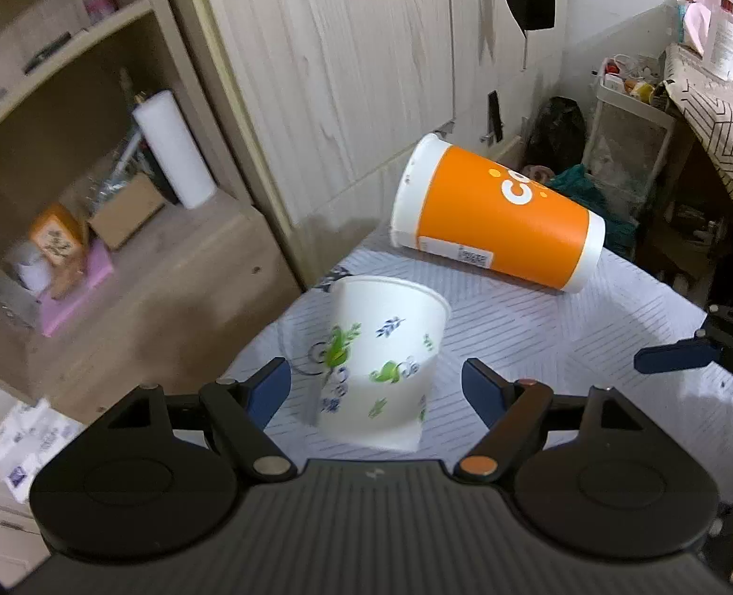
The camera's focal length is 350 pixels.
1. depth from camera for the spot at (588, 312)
roughly 21.6 cm
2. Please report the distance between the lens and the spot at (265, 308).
roughly 56.3 cm
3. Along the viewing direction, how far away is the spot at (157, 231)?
roughly 45.5 cm
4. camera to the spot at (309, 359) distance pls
roughly 22.6 cm
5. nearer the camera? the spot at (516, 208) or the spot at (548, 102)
the spot at (516, 208)
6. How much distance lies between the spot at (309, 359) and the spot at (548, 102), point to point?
roughly 116.8 cm
